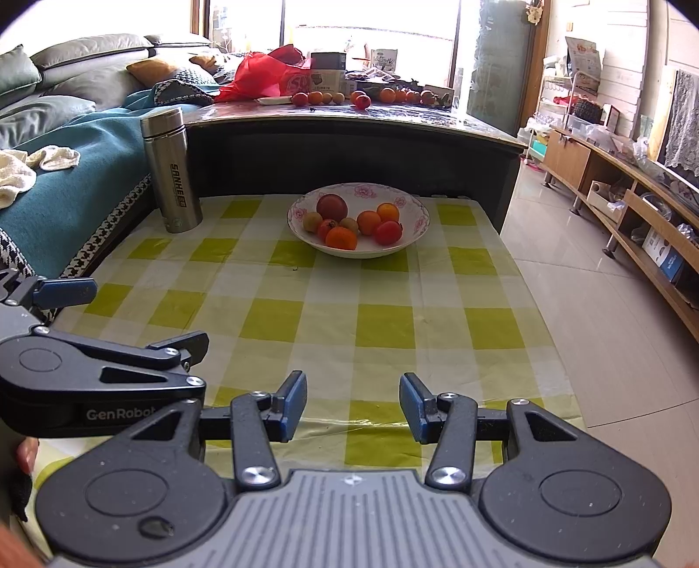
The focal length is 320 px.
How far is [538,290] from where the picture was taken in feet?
2.802

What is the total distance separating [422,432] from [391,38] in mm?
2993

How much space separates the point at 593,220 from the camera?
133.6cm

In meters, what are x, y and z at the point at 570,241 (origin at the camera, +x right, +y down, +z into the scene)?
(0.920, -0.261, 1.131)

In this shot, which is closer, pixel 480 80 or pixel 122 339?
pixel 122 339

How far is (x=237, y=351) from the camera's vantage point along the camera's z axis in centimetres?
28.6

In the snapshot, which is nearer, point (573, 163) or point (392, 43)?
point (573, 163)

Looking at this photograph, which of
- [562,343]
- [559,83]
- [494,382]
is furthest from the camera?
[559,83]

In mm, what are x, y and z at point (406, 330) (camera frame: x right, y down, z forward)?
(52, 25, 308)

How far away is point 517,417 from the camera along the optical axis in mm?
76

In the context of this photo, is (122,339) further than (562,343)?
No

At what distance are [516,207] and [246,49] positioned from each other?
8.612 ft

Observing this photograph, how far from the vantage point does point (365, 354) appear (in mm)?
288

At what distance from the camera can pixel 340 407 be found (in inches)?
9.76

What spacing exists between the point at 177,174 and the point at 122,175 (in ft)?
0.446

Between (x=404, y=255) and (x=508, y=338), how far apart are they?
0.535 ft

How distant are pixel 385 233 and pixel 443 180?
188mm

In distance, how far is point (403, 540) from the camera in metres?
0.041

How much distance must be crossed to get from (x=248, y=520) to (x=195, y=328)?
294mm

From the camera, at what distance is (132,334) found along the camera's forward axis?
0.287 meters

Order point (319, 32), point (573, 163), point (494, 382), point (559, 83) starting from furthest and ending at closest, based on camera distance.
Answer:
point (319, 32) > point (559, 83) > point (573, 163) > point (494, 382)

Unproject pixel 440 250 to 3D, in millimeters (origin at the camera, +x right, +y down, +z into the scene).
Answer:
(113, -67, 402)

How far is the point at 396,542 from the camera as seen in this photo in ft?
0.133
